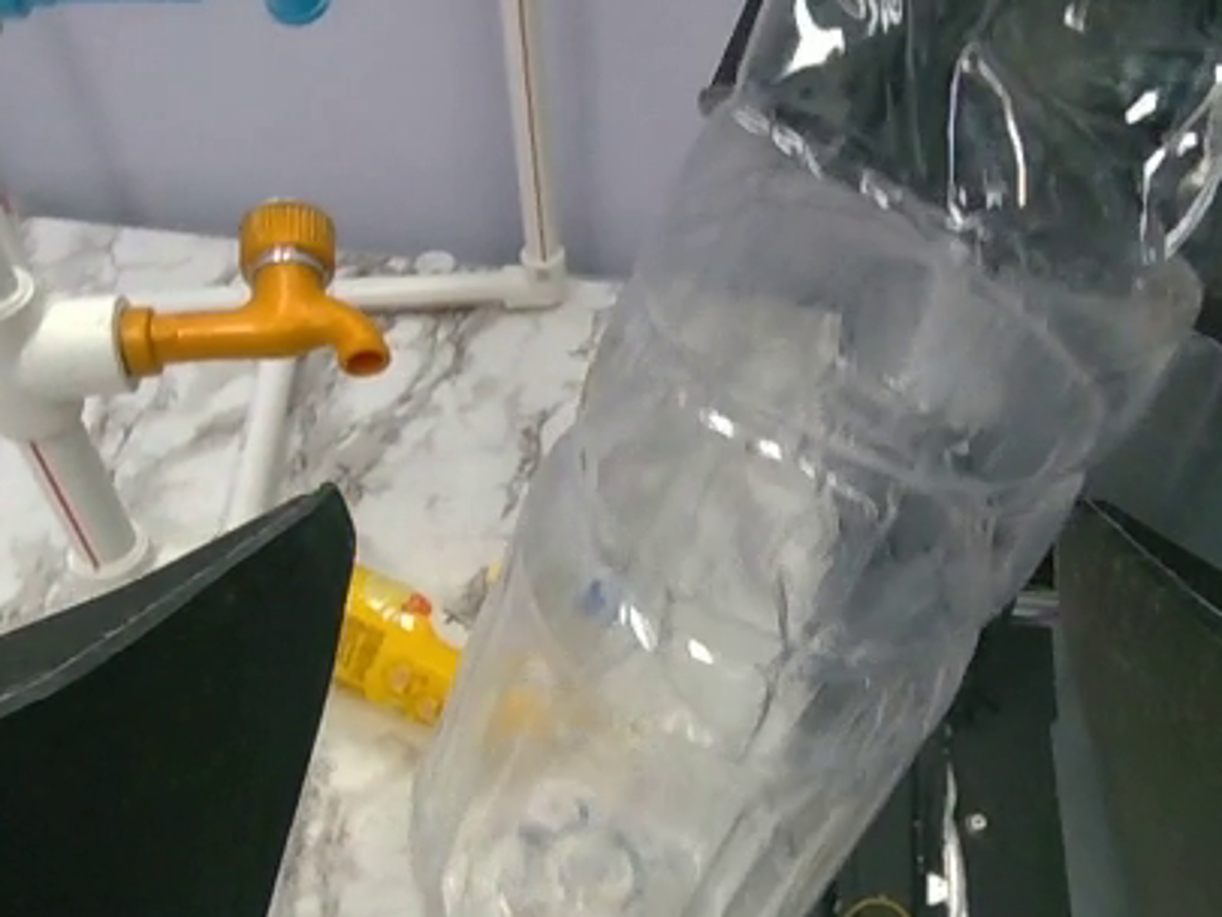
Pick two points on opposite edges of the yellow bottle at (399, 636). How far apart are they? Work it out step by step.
Actual size ~ 6.2 cm
Endpoints: (372, 702), (417, 593)
Apparent size = sqrt((417 - 372)**2 + (702 - 593)**2) = 118 px
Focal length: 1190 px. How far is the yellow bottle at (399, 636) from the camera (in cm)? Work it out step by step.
Depth = focal length * actual size / apparent size = 1190 * 6.2 / 118 = 62.5 cm
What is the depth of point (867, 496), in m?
0.104
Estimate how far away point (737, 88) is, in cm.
10.0
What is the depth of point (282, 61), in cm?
90.5
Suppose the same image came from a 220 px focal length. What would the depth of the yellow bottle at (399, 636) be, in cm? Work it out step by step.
Depth = focal length * actual size / apparent size = 220 * 6.2 / 118 = 11.6 cm
